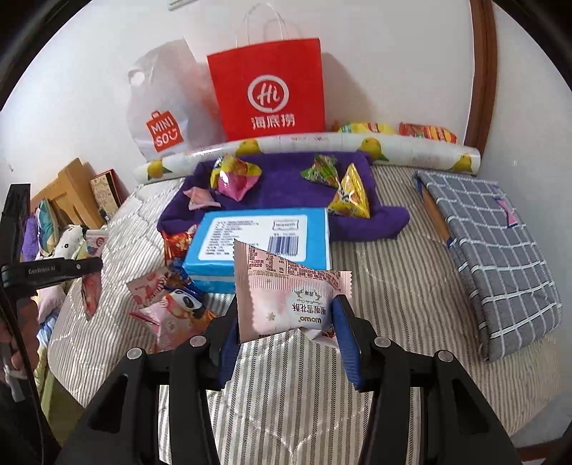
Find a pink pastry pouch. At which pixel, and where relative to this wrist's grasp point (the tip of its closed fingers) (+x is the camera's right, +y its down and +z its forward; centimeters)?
(290, 297), offset (-0.1, -1.0, -2.4)

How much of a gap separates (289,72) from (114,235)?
0.49m

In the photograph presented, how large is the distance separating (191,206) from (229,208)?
0.213 feet

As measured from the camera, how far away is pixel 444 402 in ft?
0.13

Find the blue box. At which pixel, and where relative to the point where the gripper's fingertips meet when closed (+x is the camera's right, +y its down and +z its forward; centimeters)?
(265, 240), offset (-2.8, -4.0, 9.8)

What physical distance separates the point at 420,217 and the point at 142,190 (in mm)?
636

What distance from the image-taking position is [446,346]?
0.581ft

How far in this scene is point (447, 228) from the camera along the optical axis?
0.27 meters

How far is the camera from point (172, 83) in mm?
320

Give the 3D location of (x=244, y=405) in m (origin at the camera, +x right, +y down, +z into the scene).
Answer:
(-0.044, 0.156, 0.167)

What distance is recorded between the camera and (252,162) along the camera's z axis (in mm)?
426

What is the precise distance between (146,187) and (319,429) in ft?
2.03

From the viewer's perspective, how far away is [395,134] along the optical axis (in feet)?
1.50

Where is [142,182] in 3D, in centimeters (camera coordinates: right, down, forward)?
(-39.7, -16.3, 47.7)

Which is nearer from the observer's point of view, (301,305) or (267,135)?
(301,305)

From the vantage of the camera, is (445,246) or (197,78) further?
(197,78)

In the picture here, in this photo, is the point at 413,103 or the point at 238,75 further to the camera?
the point at 413,103

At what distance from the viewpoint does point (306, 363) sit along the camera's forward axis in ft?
0.63

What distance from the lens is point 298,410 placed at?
16.1 cm
